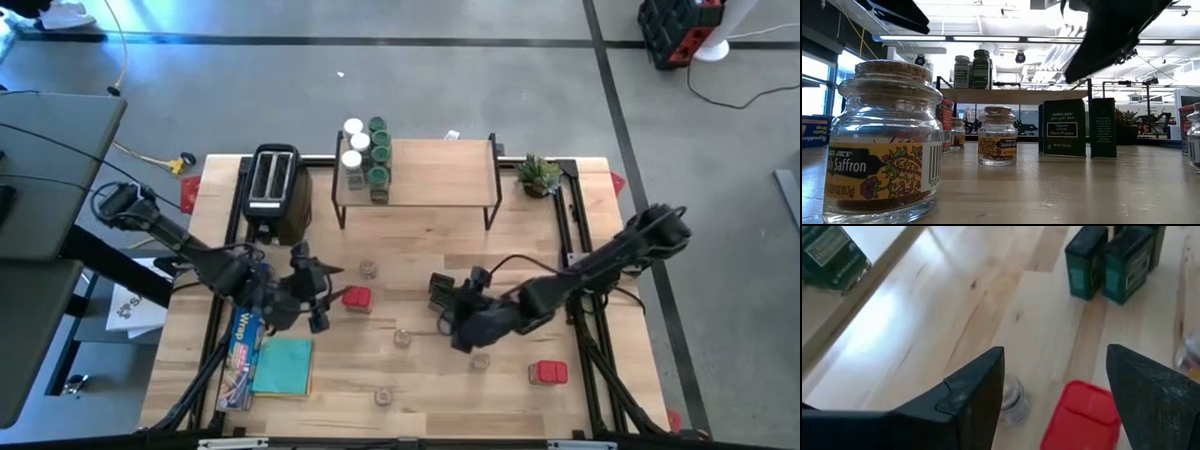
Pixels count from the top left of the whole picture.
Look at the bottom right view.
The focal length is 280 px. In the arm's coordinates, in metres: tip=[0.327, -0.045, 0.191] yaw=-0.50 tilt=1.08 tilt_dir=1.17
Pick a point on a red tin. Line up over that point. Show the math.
Red tin: pixel (1081, 422)
Going straight down, the gripper lands at: (1072, 446)
Error right in the picture ≈ 0.008 m
Error up in the picture ≈ 0.016 m
Picture right, in the arm's axes = (cos(yaw), sin(yaw)) = (cos(-0.50), sin(-0.50)) = (0.878, -0.479)
Picture up, in the arm's axes = (-sin(yaw), cos(yaw)) = (0.479, 0.878)
Move = error right × picture right + error up × picture up = 0.008 × (0.878, -0.479) + 0.016 × (0.479, 0.878) = (0.015, 0.010) m
Goal = tip + move = (0.327, -0.045) + (0.015, 0.010) = (0.342, -0.035) m
Distance to move = √(0.015² + 0.010²) = 0.018 m
Lined up before the move (within 0.02 m)? 0.018 < 0.02, so yes
